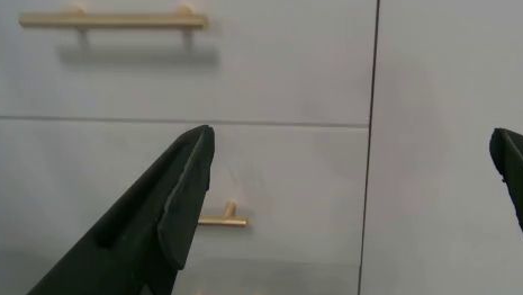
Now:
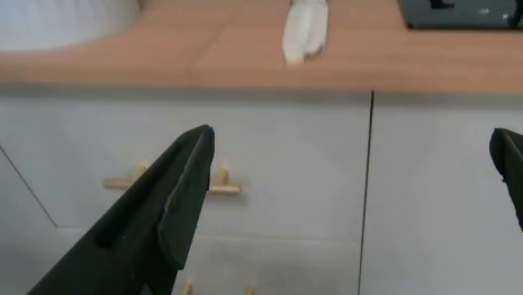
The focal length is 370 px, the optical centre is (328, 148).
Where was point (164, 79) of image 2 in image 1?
out of view
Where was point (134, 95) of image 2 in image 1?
out of view
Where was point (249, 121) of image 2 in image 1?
out of view
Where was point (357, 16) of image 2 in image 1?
out of view
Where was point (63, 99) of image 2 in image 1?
out of view
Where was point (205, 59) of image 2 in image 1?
out of view
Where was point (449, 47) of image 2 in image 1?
out of view
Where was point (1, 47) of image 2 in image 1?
out of view
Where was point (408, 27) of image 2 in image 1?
out of view
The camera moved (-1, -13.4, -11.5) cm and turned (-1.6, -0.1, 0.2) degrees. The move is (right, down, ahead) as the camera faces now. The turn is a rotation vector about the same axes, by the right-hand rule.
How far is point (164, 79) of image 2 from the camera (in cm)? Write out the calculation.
In image 1: out of view, so can't triangulate
Depth by eye ≈ 31.2 cm
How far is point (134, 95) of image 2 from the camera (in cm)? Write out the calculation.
In image 1: out of view, so can't triangulate
Depth by eye ≈ 33.9 cm
